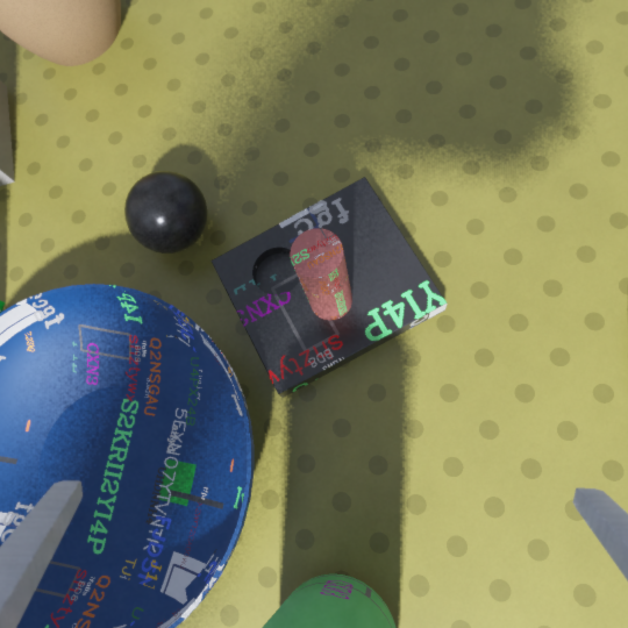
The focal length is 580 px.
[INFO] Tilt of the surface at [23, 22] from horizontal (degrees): 86 degrees
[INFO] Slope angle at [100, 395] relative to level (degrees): 0 degrees
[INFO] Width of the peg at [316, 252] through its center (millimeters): 21 mm
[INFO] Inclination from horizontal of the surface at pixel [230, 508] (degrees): 45 degrees
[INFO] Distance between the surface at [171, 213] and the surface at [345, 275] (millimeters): 97 mm
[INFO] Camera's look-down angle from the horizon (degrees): 73 degrees
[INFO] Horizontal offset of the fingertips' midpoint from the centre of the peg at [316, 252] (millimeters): 89 mm
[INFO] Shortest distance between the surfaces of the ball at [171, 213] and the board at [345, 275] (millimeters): 13 mm
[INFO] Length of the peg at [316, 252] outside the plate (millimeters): 62 mm
